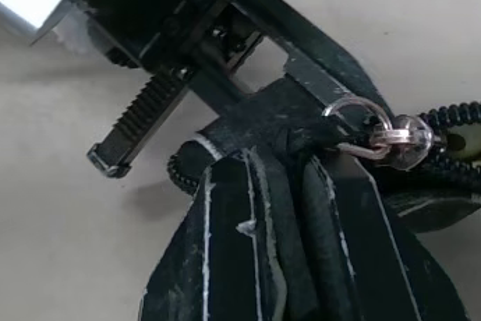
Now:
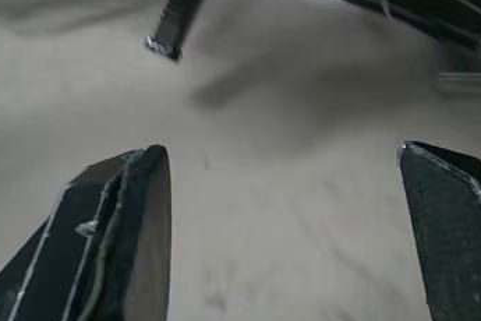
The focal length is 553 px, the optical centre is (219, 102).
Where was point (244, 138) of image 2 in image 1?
hidden
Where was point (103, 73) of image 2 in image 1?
[69, 140]
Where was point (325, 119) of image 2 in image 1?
hidden
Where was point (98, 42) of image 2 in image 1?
[70, 99]
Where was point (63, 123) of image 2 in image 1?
[11, 194]
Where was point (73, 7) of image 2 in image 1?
[51, 49]
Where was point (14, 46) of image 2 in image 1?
out of view
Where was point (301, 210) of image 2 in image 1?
out of view
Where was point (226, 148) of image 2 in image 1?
hidden
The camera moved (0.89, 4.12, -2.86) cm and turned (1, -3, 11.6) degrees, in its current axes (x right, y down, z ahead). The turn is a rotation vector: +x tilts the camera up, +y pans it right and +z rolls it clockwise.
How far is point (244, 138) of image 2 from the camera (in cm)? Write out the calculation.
In image 1: hidden, so can't triangulate
Depth ~ 21.9 cm
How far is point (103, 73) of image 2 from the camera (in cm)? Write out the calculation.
In image 1: (69, 140)
Lens distortion: small
With the camera's turn undone = (69, 140) rotated by (-1, 3, -11.6) degrees = (111, 175)
Disparity in y = 175 - 73 = 102 px
Pixels from centre = 175 - 102 = 73 px
Depth = (focal length * move down - pixels from centre * move ahead) / disparity = (553 * 4.12 - 73 * (-2.86)) / 102 = (2278.36 - (-208.78)) / 102 = 2487.14 / 102 = 24.4 cm
